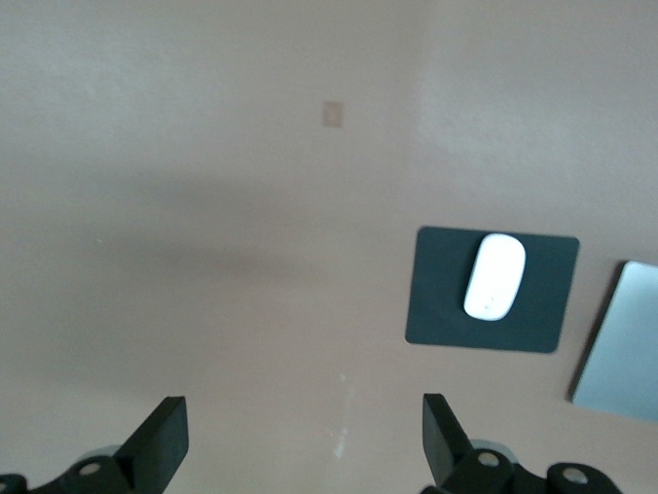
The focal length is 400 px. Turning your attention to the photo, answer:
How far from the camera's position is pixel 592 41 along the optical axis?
17.66 inches

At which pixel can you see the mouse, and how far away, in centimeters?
[494, 276], 50.1 centimeters

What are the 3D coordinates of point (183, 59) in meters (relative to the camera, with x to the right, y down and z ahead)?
(-0.176, -0.227, 0.468)

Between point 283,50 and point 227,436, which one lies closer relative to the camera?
point 283,50

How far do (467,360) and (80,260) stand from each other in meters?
0.542

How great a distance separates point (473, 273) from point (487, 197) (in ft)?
0.319

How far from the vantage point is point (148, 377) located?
1.869 feet

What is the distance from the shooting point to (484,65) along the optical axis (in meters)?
0.458

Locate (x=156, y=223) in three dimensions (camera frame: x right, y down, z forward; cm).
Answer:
(-22.8, -3.6, 51.6)

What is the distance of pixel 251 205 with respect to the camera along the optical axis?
0.506 meters

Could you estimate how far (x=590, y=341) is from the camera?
1.755ft

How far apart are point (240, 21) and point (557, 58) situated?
368 millimetres

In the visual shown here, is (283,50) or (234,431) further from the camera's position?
(234,431)

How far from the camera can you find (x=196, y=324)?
0.548 metres

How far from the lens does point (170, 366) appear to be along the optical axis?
56.4 cm

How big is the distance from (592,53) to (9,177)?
72.6cm

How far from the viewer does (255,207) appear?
50.7 centimetres

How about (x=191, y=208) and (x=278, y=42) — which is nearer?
(x=278, y=42)
